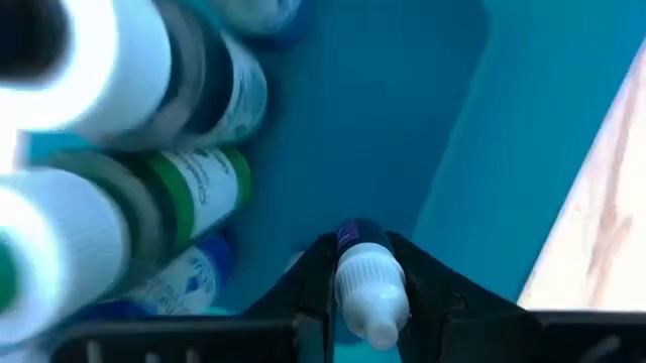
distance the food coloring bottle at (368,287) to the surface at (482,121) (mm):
98
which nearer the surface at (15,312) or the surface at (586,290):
surface at (15,312)
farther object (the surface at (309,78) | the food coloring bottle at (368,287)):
surface at (309,78)
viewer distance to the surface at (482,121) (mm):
135
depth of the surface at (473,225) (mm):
143
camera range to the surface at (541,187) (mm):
139
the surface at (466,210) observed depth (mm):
142
